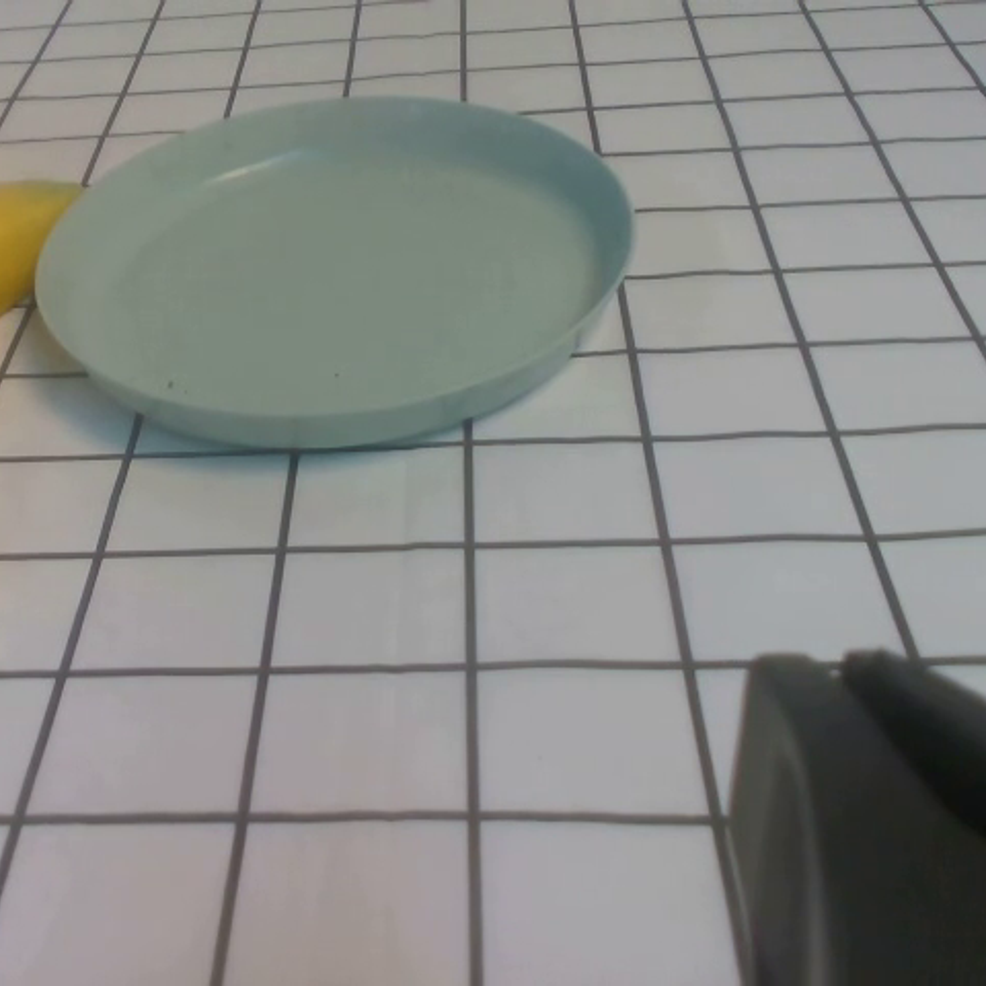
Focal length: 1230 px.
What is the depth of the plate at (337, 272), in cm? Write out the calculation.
Physical span ~ 17.9 cm
Opposite edges: (38, 273), (623, 273)
Apparent span = 623 - 38 = 585 px
Distance = focal length * physical span / apparent span = 1230 * 17.9 / 585 = 37.6 cm
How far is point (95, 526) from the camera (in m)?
0.33
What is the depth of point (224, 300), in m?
0.40
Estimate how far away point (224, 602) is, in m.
0.30
